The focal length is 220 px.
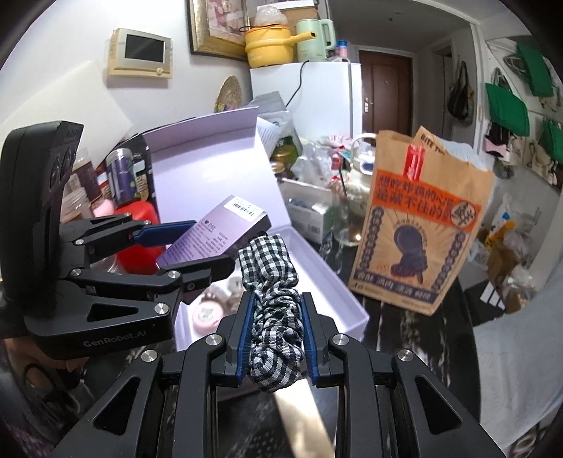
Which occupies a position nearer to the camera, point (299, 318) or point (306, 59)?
point (299, 318)

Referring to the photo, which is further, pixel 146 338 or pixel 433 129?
pixel 433 129

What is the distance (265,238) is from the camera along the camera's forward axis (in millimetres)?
136

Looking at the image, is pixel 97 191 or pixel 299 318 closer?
pixel 299 318

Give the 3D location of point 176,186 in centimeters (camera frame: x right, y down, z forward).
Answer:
(-18.2, -9.8, 35.4)

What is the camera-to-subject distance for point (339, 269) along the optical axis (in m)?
0.374

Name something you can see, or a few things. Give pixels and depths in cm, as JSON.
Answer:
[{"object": "black-and-white checked scrunchie", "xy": [273, 299], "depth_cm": 10.7}, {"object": "tan wooden block", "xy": [303, 412], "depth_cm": 18.8}, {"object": "dark marble table", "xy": [405, 338], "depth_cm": 24.7}, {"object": "box", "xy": [331, 282], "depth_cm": 29.6}, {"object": "carton", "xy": [215, 233], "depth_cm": 16.1}]

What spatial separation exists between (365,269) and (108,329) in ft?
0.992

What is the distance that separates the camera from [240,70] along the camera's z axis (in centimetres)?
84.4

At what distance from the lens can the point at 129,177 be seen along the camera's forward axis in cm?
32.4

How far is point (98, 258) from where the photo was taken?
0.404 feet

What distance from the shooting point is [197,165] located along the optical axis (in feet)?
1.205

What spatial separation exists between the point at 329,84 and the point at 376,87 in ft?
9.710

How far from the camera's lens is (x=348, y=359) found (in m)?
0.065

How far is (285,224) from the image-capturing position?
0.388 m

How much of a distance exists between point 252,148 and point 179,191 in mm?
162

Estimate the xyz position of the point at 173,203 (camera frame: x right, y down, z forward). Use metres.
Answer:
(-0.184, -0.065, 0.348)

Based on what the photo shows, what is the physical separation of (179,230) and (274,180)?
0.259 m
